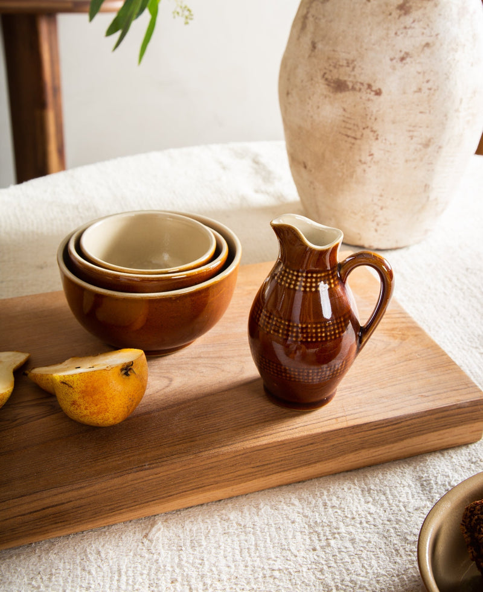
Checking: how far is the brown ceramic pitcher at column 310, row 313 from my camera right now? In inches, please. ~26.0 inches
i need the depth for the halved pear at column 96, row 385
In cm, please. ~65.0 centimetres
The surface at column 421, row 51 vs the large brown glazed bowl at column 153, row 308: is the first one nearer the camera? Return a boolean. false
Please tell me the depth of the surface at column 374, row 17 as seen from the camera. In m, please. ~0.896 metres
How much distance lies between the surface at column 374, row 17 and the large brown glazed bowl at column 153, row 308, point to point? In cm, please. ~39.2 centimetres
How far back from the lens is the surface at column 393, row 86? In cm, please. ~91.0 centimetres
